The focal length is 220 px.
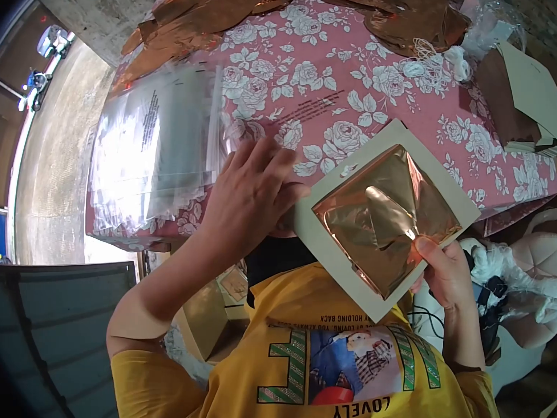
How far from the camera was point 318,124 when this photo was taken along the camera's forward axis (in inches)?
10.49

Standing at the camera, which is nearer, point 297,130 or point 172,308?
point 172,308

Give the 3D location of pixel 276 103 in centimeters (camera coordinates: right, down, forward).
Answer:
(-0.5, -14.2, 28.1)

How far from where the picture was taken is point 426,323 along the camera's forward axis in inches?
19.43

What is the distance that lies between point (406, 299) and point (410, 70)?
451 millimetres

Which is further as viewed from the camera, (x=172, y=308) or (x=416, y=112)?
(x=416, y=112)

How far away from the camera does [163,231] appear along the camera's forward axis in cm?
29.1

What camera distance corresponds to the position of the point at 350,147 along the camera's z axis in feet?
0.844

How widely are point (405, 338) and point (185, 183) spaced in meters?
0.325

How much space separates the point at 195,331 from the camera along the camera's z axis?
0.781 m

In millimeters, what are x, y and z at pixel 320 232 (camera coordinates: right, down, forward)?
(45, 26, 242)

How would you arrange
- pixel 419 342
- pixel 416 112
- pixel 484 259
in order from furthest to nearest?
pixel 484 259 → pixel 416 112 → pixel 419 342

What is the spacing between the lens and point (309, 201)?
10.15 inches

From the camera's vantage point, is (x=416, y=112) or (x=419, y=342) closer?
(x=419, y=342)

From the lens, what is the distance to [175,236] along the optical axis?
0.949 ft

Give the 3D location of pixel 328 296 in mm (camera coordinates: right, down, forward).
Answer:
(65, 118, 280)

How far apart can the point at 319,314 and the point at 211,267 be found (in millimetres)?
151

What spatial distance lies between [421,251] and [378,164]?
11.5 cm

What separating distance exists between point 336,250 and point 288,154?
0.367 feet

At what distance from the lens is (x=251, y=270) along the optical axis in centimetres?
56.8

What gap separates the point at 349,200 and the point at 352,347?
160mm

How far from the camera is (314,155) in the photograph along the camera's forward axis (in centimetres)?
26.4

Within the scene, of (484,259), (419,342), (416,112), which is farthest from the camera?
(484,259)
